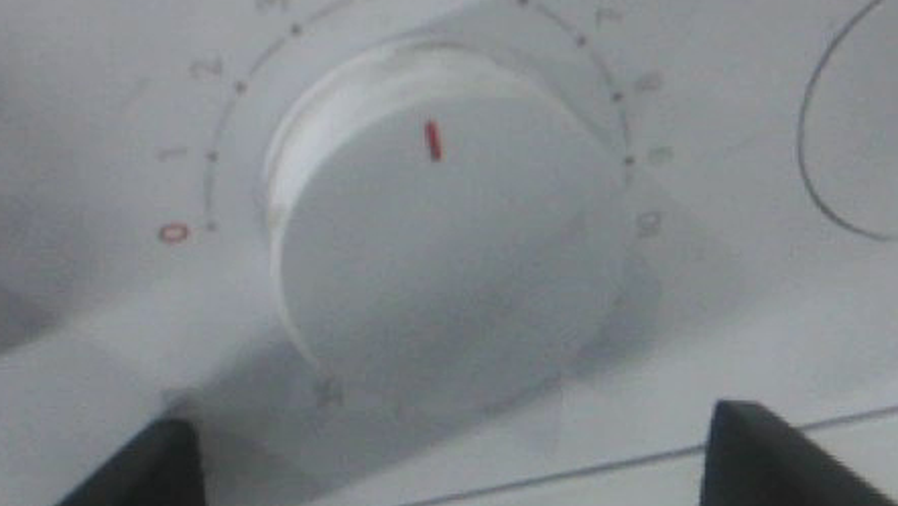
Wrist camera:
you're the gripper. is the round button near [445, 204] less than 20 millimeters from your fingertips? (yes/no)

No

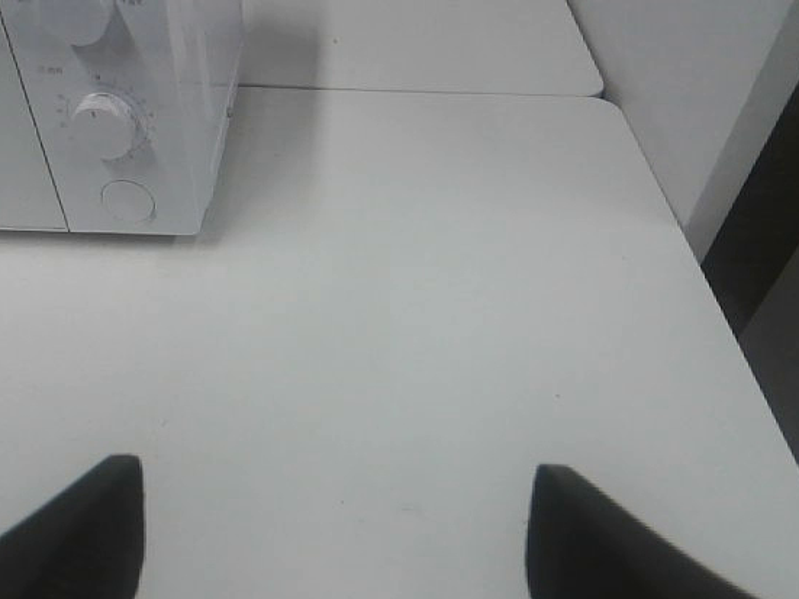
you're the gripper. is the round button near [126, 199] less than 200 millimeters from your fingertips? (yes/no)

No

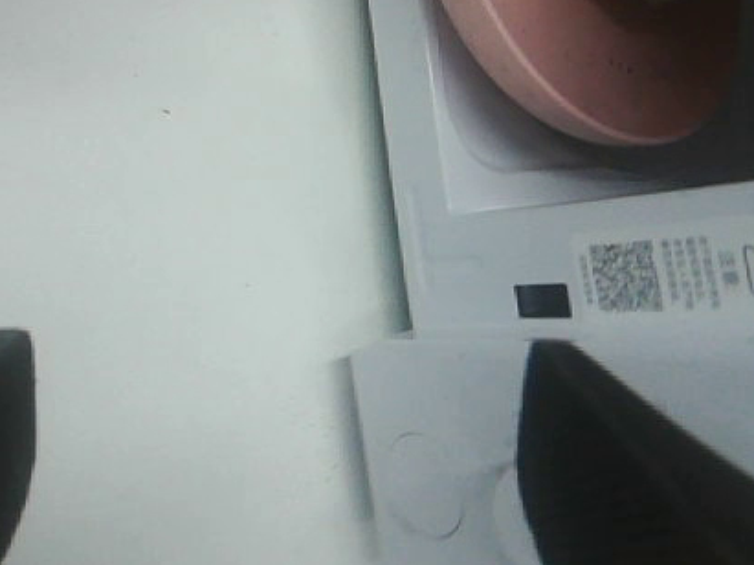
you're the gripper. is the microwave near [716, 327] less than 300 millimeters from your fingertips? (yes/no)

Yes

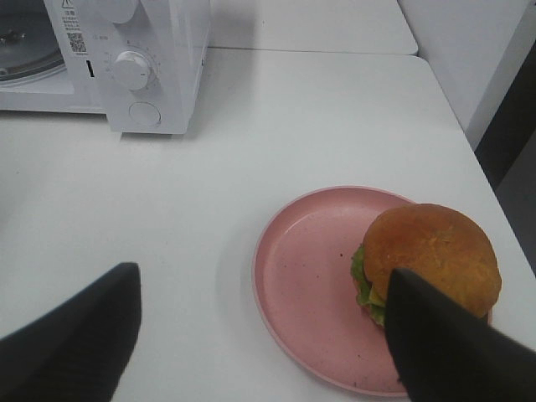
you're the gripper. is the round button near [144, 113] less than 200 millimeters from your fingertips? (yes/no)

No

